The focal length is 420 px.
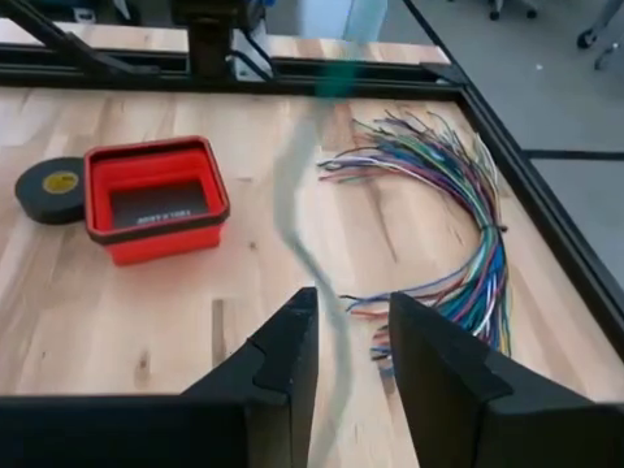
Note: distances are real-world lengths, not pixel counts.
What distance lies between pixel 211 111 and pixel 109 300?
29.0 centimetres

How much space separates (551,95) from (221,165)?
8.099 ft

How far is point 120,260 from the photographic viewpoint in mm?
365

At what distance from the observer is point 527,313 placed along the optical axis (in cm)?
39.3

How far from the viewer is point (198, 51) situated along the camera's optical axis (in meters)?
0.532

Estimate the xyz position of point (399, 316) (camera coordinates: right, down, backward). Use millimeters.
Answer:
(19, 18, -92)

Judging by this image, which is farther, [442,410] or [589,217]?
[589,217]

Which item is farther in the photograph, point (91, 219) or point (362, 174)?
point (362, 174)

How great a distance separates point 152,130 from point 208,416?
20.47 inches

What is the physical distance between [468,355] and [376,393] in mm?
275

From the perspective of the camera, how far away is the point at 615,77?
262.5 centimetres

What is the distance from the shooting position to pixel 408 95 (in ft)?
2.022

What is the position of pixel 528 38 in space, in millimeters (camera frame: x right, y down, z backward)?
(1495, -1350, -2870)

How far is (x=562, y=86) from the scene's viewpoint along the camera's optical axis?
2435mm

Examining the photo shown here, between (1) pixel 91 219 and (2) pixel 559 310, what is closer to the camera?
(1) pixel 91 219

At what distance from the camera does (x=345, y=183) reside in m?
0.481

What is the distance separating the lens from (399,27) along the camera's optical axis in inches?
105.47
